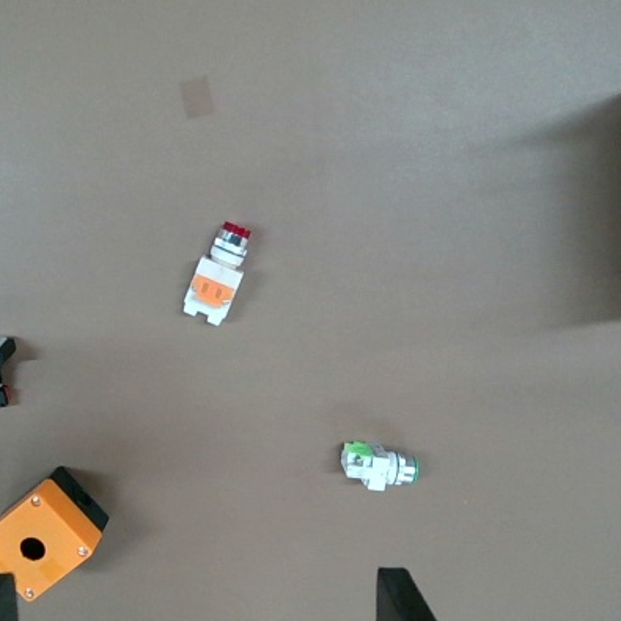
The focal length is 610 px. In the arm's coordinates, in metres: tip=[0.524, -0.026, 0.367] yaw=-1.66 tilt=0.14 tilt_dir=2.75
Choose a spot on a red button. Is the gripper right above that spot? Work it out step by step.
Red button: pixel (217, 277)
Where the gripper would land: (244, 332)
Error right in the image ≈ -0.020 m
Error up in the image ≈ 0.050 m
Image right, in the arm's axes = (cos(yaw), sin(yaw)) = (cos(-1.66), sin(-1.66)) = (-0.089, -0.996)
Image up, in the arm's axes = (-sin(yaw), cos(yaw)) = (0.996, -0.089)
Move = error right × image right + error up × image up = -0.020 × (-0.089, -0.996) + 0.050 × (0.996, -0.089) = (0.052, 0.015) m
Goal = tip + move = (0.524, -0.026) + (0.052, 0.015) = (0.576, -0.011) m
Length of the move = √(0.052² + 0.015²) = 0.054 m
Lined up (within 0.02 m)? 0.054 ≥ 0.02, so no
